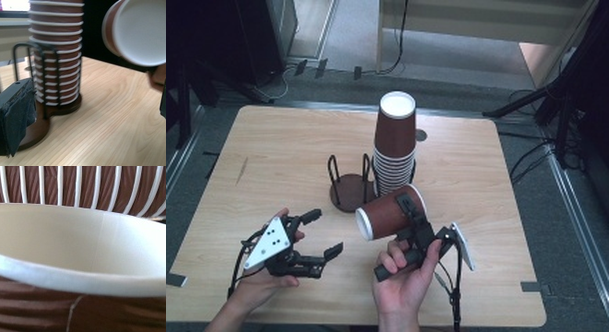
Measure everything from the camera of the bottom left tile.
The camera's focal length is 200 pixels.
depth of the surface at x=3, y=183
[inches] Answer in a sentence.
From the lens, the surface at x=3, y=183 is about 5.5 inches away.
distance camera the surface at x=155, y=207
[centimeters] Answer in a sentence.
From the lens, the surface at x=155, y=207 is about 17.7 centimeters away.
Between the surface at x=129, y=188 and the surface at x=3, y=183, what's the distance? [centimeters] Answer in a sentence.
Measured point to point, the surface at x=129, y=188 and the surface at x=3, y=183 are 9.3 centimeters apart.
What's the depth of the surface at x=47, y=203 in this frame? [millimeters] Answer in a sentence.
The surface at x=47, y=203 lies at roughly 156 millimeters from the camera.
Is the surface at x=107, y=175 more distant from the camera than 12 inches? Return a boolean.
False
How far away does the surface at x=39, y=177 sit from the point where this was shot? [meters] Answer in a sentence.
Along the camera's viewing axis, the surface at x=39, y=177 is 0.142 meters out.
